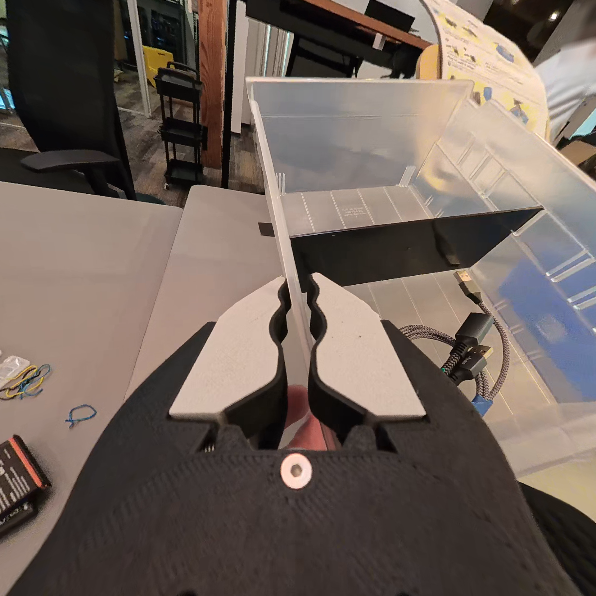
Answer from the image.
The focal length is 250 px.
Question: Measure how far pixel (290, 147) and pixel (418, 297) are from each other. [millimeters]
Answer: 189 millimeters.

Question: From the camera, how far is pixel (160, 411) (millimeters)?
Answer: 64 millimeters.

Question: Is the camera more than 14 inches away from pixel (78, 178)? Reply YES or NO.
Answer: YES.

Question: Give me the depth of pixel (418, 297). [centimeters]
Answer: 22.3 centimeters.

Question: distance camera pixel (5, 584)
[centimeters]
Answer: 17.6 centimeters.

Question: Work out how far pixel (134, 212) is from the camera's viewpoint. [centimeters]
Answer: 52.3 centimeters.

